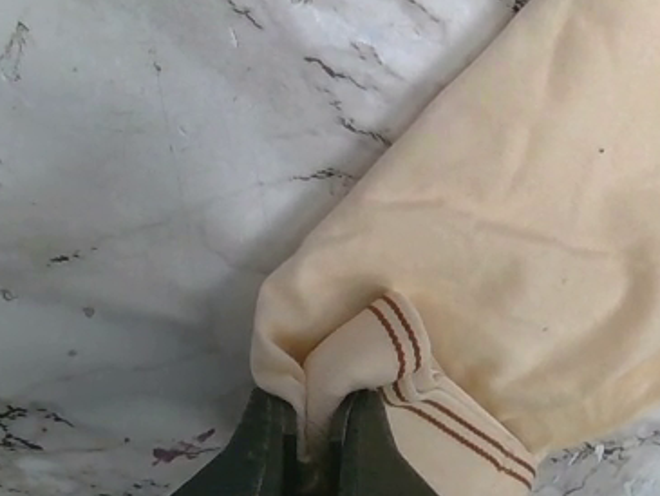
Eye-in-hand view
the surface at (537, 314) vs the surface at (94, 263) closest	The surface at (94, 263).
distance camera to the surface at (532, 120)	152mm.
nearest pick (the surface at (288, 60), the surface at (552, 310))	The surface at (288, 60).
